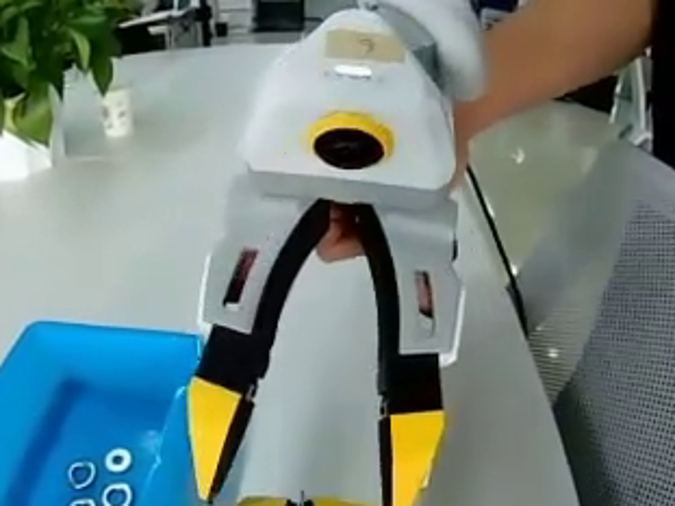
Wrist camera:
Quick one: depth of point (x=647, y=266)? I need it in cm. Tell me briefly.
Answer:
Looks like 26.4 cm.
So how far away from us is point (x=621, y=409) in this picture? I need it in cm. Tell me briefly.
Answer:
24.5 cm.
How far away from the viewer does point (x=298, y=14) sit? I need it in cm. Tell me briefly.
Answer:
Depth: 551.2 cm.
